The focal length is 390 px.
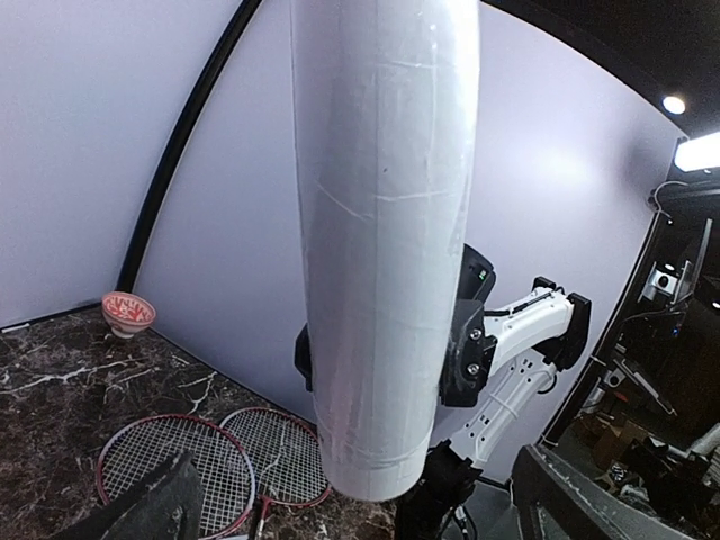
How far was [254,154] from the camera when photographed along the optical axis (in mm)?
766

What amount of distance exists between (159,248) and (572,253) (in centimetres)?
89.3

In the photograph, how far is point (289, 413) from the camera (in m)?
0.745

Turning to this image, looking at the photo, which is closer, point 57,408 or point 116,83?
point 57,408

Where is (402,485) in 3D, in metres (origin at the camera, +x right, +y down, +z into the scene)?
(0.028, 0.117, 0.189)

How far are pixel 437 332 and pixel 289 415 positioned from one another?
62.9 cm

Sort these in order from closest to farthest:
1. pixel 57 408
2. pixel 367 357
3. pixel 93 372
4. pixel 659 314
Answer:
pixel 367 357
pixel 57 408
pixel 93 372
pixel 659 314

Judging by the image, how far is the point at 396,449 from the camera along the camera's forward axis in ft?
0.556

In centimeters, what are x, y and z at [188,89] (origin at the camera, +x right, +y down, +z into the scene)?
(-35.9, -40.4, 74.1)

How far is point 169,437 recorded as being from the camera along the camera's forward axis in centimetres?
48.9

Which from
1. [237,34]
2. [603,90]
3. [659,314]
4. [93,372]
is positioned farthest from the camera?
[237,34]

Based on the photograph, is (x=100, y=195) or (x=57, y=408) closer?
(x=57, y=408)

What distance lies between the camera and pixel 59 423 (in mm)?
383

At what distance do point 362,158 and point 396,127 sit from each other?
1.3 centimetres

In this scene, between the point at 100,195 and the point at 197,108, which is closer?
the point at 100,195

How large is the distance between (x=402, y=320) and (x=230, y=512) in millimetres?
439

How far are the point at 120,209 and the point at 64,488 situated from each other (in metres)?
0.578

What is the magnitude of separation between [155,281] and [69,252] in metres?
0.245

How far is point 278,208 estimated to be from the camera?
770 millimetres

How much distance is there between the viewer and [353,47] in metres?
0.093

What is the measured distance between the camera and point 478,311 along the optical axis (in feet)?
0.710

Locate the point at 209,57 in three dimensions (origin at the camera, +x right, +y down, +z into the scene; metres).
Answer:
(-0.319, -0.485, 0.745)

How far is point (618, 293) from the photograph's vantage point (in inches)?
26.54
